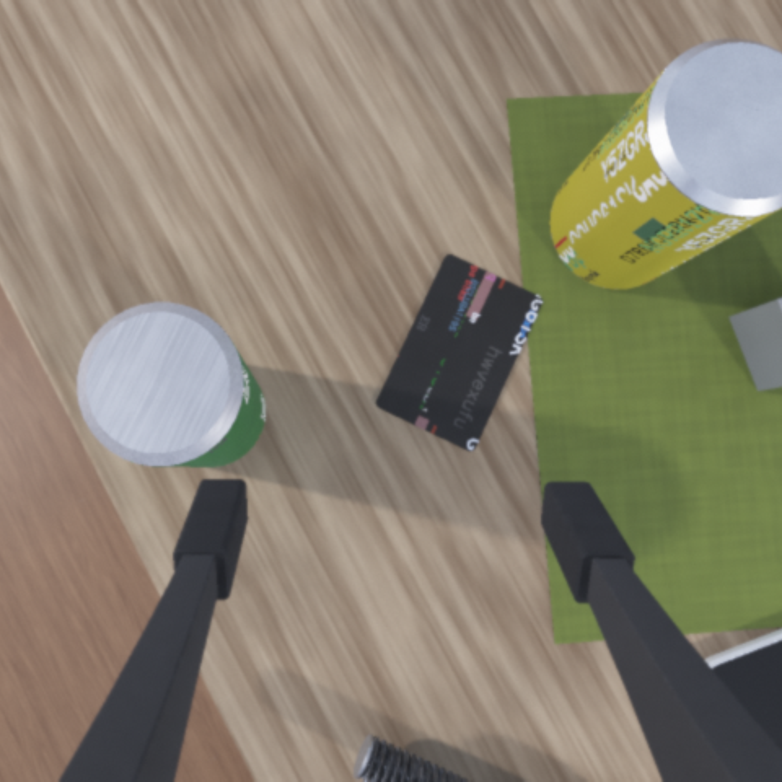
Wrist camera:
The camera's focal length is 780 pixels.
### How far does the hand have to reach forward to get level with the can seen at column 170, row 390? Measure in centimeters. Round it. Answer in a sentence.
The forward offset of the can seen at column 170, row 390 from the gripper's fingertips along the approach axis is 8 centimeters.

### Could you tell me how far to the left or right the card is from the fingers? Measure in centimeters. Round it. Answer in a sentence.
In the left-right direction, the card is displaced from the claw by 5 centimeters right.

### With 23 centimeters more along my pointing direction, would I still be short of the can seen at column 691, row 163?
no

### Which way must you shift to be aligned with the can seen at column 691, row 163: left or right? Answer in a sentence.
From the hand's current position, the can seen at column 691, row 163 is to the right.

